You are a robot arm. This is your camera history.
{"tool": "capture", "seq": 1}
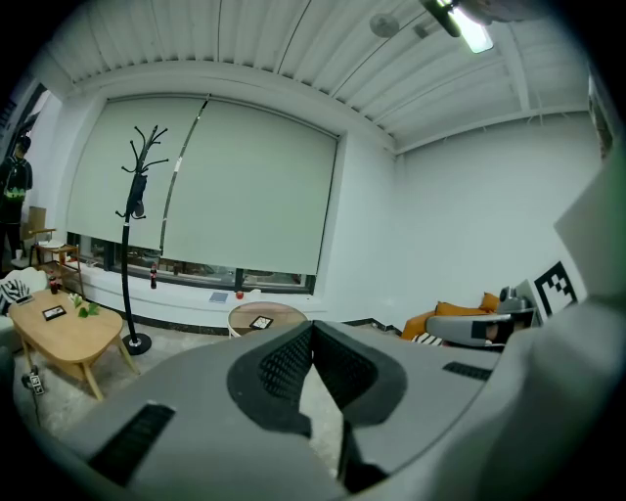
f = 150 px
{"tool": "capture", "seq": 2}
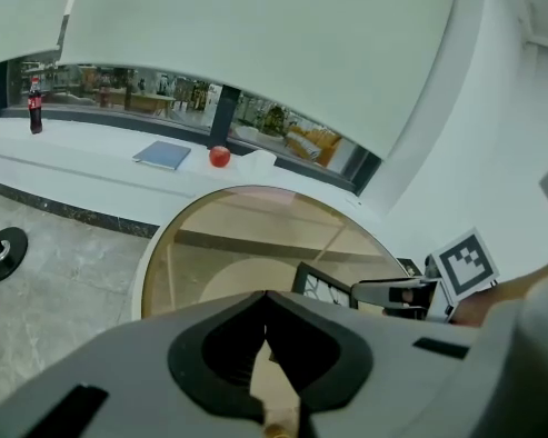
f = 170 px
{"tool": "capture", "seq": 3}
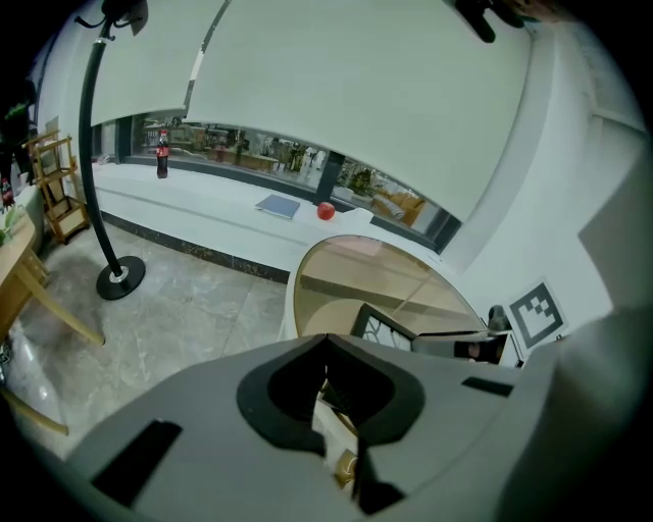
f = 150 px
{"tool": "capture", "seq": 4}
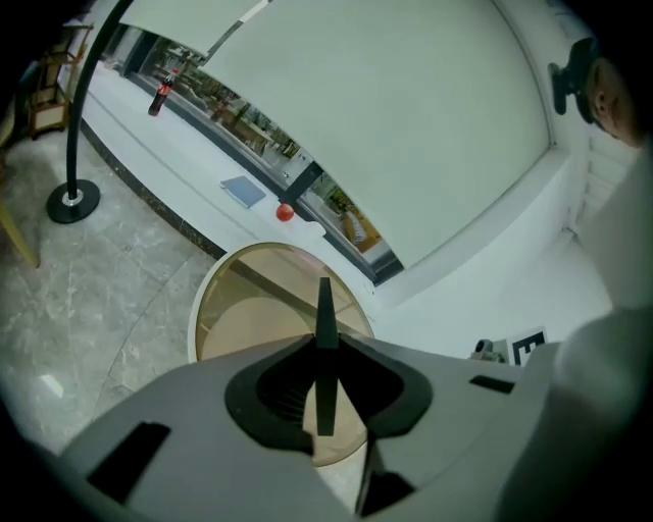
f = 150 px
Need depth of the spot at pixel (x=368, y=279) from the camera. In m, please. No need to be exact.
1.2
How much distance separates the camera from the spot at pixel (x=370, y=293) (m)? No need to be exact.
1.1
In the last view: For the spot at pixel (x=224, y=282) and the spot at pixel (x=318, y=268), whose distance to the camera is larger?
spot at pixel (x=318, y=268)
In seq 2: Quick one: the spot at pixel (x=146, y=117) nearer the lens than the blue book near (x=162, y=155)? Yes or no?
no
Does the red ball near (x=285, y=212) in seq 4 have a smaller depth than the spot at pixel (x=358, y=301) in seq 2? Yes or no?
no
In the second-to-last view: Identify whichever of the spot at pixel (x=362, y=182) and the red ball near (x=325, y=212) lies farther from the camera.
spot at pixel (x=362, y=182)
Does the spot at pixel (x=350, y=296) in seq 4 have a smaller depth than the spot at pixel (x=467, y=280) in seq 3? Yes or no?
yes
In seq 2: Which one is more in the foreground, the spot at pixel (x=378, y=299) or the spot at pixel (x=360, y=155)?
spot at pixel (x=378, y=299)
